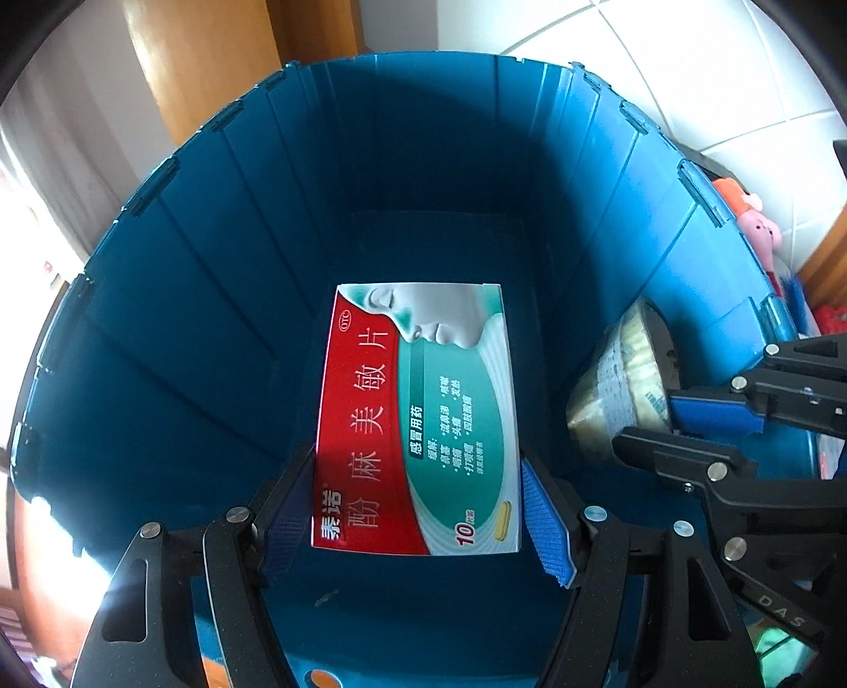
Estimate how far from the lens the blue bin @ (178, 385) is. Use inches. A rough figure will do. Depth: 8 inches.
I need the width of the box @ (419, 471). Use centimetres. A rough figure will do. That'd be about 7 centimetres.
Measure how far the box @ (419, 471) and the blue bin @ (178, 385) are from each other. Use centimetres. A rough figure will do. It's about 21 centimetres.
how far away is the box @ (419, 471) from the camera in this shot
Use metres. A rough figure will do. It's about 0.10 metres away.
